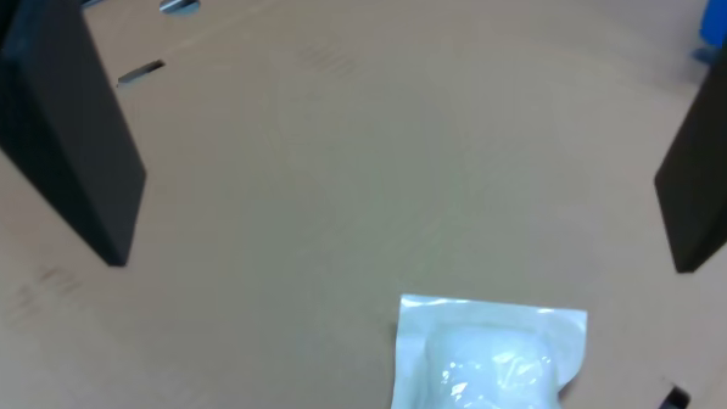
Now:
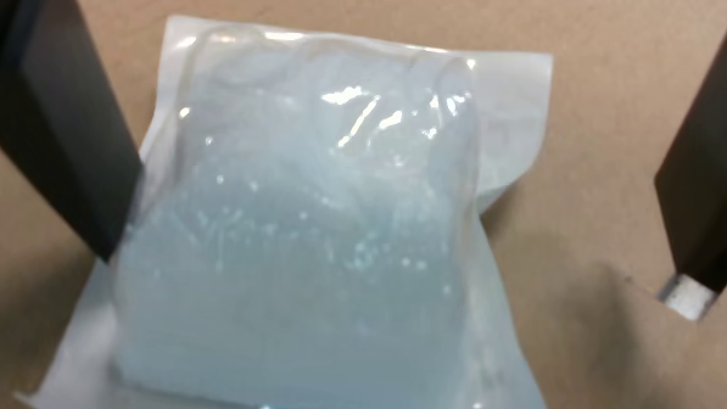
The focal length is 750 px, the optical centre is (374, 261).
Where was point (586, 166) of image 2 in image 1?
[607, 360]
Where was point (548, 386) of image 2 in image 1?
out of view
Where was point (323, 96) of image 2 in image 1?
[493, 358]
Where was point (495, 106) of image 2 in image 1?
[561, 338]
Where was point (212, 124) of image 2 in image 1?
[453, 376]
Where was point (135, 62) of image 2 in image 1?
[378, 307]
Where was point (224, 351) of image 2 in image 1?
out of view
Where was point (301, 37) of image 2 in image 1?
[464, 300]
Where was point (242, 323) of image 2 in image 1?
out of view
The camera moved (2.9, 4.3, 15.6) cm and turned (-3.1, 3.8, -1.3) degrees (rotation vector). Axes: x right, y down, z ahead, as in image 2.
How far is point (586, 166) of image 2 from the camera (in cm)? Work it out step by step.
Same point in image 1: (607, 360)
Lens distortion: small
Corrected for the turn = (607, 360) rotated by (3.1, -3.8, 1.3) degrees = (551, 322)
Shift in y = 322 - 166 = 156 px
Pixels from centre = 322 - 261 = 61 px
Depth = (focal length * move down - pixels from centre * move ahead) / shift = (750 * 4.3 - 61 * 15.6) / 156 = (3225 - 951.6) / 156 = 2273.4 / 156 = 14.6 cm
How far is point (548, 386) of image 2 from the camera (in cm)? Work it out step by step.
Same point in image 1: out of view, so can't triangulate
Depth ≈ 11.4 cm
